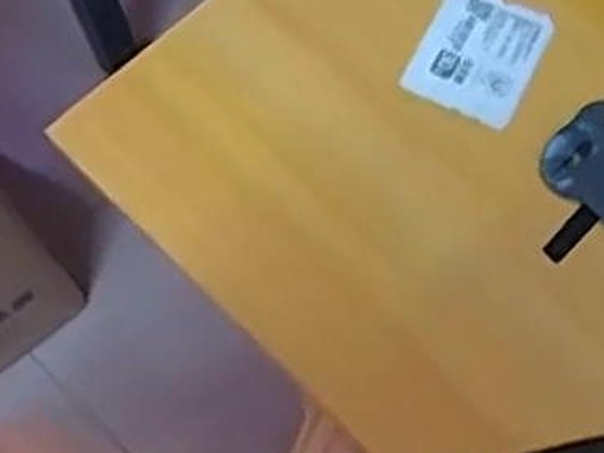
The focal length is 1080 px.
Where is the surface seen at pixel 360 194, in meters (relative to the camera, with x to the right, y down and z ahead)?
(0.024, -0.013, 0.436)

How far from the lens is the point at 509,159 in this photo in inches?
17.34

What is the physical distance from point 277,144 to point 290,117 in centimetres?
1.4

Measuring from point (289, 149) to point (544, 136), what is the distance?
106 millimetres

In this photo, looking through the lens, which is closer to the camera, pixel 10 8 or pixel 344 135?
pixel 344 135

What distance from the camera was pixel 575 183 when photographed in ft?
1.42

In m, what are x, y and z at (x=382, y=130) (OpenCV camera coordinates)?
(0.034, -0.040, 0.449)

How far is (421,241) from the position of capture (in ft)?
1.41

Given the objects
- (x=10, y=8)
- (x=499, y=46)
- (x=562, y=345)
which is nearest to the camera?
(x=562, y=345)

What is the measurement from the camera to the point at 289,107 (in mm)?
446

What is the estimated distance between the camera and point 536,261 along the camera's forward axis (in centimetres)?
42.6

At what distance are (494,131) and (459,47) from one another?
0.04 meters

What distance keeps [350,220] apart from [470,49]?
95mm

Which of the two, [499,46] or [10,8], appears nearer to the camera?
[499,46]

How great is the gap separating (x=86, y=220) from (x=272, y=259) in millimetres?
571

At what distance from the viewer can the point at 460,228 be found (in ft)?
1.42

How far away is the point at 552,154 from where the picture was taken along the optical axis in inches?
17.13

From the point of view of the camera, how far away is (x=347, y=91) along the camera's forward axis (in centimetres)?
45.2

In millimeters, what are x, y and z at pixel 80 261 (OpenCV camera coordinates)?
(-193, 30, 964)

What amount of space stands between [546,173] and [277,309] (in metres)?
0.12

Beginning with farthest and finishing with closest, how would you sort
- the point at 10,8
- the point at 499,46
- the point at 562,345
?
the point at 10,8, the point at 499,46, the point at 562,345

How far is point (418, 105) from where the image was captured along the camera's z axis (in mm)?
452
